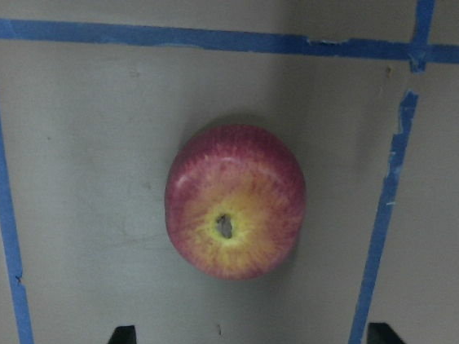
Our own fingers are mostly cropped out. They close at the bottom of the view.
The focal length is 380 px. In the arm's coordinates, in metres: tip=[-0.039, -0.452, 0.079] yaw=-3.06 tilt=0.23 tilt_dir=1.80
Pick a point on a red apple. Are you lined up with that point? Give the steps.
Red apple: pixel (235, 191)
Spot straight below the gripper: (234, 238)
Gap right in the picture ≈ -0.003 m
Gap up in the picture ≈ 0.052 m
Picture right, in the arm's axes = (cos(yaw), sin(yaw)) = (cos(-3.06), sin(-3.06)) = (-0.997, -0.082)
Picture up, in the arm's axes = (-sin(yaw), cos(yaw)) = (0.082, -0.997)
Move = gap right · picture right + gap up · picture up = -0.003 · (-0.997, -0.082) + 0.052 · (0.082, -0.997) = (0.007, -0.052) m
Goal = tip + move = (-0.039, -0.452) + (0.007, -0.052) = (-0.032, -0.504) m
Length of the move = √(0.007² + (-0.052)²) = 0.052 m
Lined up (within 0.02 m)? 0.052 ≥ 0.02, so no
